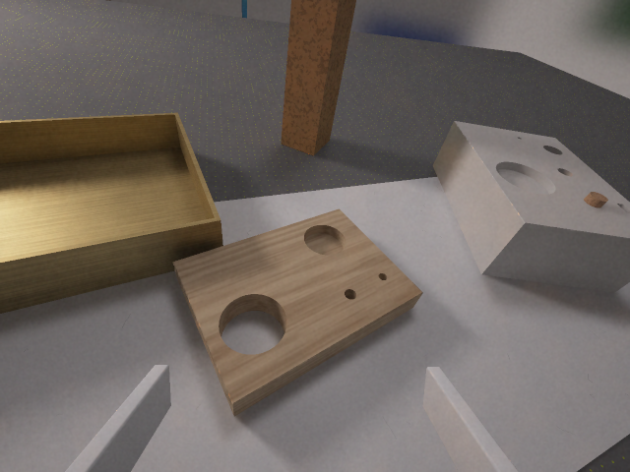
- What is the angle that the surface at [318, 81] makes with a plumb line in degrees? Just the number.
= 0
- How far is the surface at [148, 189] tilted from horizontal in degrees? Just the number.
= 0
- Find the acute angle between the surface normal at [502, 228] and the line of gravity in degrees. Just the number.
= 90
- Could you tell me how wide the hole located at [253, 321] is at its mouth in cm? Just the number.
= 4
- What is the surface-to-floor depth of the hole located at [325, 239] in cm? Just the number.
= 1
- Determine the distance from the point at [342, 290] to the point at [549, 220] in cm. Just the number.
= 17
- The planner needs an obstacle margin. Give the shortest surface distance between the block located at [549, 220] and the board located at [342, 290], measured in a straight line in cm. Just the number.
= 8
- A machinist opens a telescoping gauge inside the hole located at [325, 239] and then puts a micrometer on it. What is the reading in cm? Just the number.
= 3
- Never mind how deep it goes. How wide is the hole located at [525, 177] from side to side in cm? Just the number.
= 5
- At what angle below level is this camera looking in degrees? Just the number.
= 44
